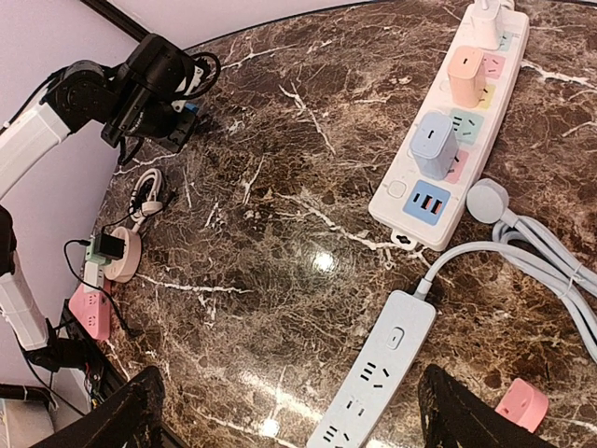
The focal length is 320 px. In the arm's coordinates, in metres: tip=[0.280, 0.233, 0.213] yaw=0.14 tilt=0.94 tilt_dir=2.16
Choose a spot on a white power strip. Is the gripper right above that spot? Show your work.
White power strip: pixel (398, 333)
Spot straight below the gripper: (401, 355)
Error right in the picture ≈ -0.001 m
Error up in the picture ≈ 0.018 m
Picture right, in the arm's axes = (cos(yaw), sin(yaw)) = (cos(0.14), sin(0.14)) = (0.990, 0.140)
Picture up, in the arm's axes = (-sin(yaw), cos(yaw)) = (-0.140, 0.990)
Move = error right × picture right + error up × picture up = -0.001 × (0.990, 0.140) + 0.018 × (-0.140, 0.990) = (-0.004, 0.018) m
Target = tip + move = (0.280, 0.233) + (-0.004, 0.018) = (0.276, 0.251) m
Distance to move = √((-0.004)² + 0.018²) = 0.018 m
Lined up (within 0.02 m)? 0.018 < 0.02, so yes
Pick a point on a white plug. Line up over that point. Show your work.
White plug: pixel (488, 28)
Spot straight below the gripper: (401, 355)
Error right in the picture ≈ 0.149 m
Error up in the picture ≈ 0.282 m
Picture right, in the arm's axes = (cos(yaw), sin(yaw)) = (cos(0.14), sin(0.14)) = (0.990, 0.140)
Picture up, in the arm's axes = (-sin(yaw), cos(yaw)) = (-0.140, 0.990)
Move = error right × picture right + error up × picture up = 0.149 × (0.990, 0.140) + 0.282 × (-0.140, 0.990) = (0.108, 0.300) m
Target = tip + move = (0.280, 0.233) + (0.108, 0.300) = (0.388, 0.533) m
Distance to move = √(0.108² + 0.300²) = 0.319 m
Lined up before moving (within 0.02 m)? 0.319 ≥ 0.02, so no
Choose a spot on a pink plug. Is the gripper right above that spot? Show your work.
Pink plug: pixel (523, 405)
Spot straight below the gripper: (401, 355)
Error right in the picture ≈ 0.096 m
Error up in the picture ≈ -0.047 m
Picture right, in the arm's axes = (cos(yaw), sin(yaw)) = (cos(0.14), sin(0.14)) = (0.990, 0.140)
Picture up, in the arm's axes = (-sin(yaw), cos(yaw)) = (-0.140, 0.990)
Move = error right × picture right + error up × picture up = 0.096 × (0.990, 0.140) + (-0.047) × (-0.140, 0.990) = (0.102, -0.033) m
Target = tip + move = (0.280, 0.233) + (0.102, -0.033) = (0.382, 0.200) m
Distance to move = √(0.102² + (-0.033)²) = 0.107 m
Lined up (within 0.02 m)? 0.107 ≥ 0.02, so no
